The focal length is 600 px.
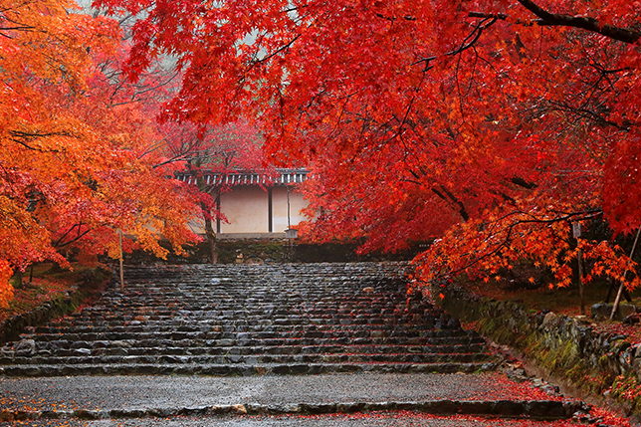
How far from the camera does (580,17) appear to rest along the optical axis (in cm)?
496

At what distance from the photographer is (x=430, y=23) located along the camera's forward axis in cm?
543

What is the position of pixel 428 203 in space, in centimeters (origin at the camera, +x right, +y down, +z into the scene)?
(246, -23, 1408)

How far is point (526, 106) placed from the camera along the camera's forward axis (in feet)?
28.1

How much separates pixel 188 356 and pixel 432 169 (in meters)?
6.56

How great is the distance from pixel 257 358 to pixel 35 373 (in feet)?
15.0

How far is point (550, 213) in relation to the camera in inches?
282

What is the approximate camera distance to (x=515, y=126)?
9.68 m

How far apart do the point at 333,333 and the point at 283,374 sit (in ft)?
8.61

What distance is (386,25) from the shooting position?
211 inches

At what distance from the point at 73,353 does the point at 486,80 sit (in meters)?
11.0

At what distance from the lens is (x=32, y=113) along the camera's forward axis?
8.65 meters

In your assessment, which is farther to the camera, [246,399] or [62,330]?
[62,330]

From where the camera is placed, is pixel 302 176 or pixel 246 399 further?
pixel 302 176

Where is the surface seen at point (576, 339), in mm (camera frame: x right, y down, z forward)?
(4127, 2042, 10177)

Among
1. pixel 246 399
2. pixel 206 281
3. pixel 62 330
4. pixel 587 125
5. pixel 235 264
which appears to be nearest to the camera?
pixel 587 125

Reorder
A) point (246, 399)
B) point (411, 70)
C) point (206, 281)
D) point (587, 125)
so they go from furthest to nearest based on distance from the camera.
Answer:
point (206, 281), point (246, 399), point (587, 125), point (411, 70)

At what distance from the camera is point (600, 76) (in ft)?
23.6

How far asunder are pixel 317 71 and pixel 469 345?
10.1 meters

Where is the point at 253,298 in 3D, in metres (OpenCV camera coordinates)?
(-2.05, 2.56, 18.21)

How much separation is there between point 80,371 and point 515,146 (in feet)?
31.1

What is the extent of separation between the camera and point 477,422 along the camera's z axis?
26.5 ft

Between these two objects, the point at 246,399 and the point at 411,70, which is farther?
the point at 246,399
